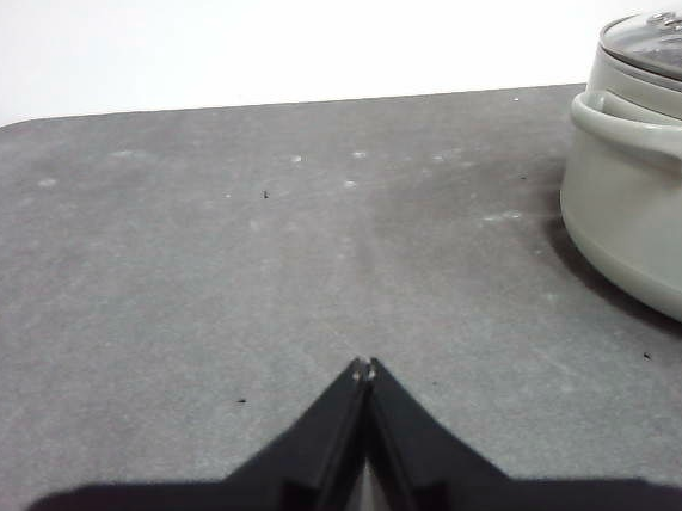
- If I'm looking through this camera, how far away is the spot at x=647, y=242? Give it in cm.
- 28.3 cm.
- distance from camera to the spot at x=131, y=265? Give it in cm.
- 39.7 cm.
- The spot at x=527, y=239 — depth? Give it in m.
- 0.400 m.
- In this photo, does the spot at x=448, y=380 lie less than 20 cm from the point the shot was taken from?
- No.
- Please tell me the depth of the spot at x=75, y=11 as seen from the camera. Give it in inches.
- 25.4 in.
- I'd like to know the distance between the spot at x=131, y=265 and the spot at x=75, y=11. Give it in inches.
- 16.1 in.
